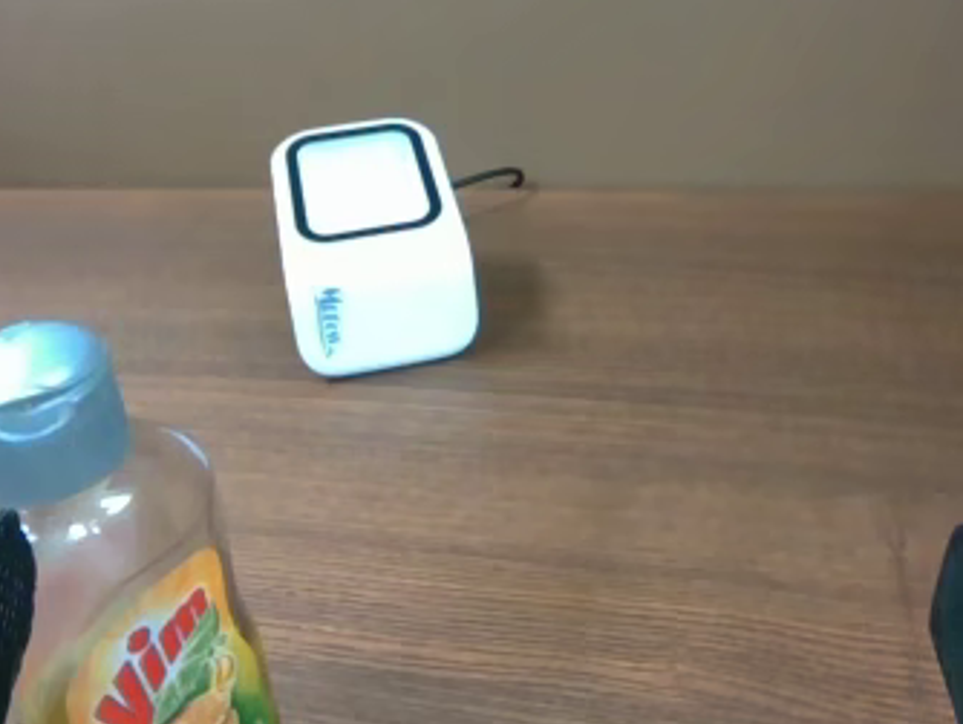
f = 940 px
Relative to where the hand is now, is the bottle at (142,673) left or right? left
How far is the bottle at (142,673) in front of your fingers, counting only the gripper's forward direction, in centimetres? 6.3
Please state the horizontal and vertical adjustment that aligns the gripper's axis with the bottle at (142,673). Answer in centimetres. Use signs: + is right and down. (-7.0, 9.2)
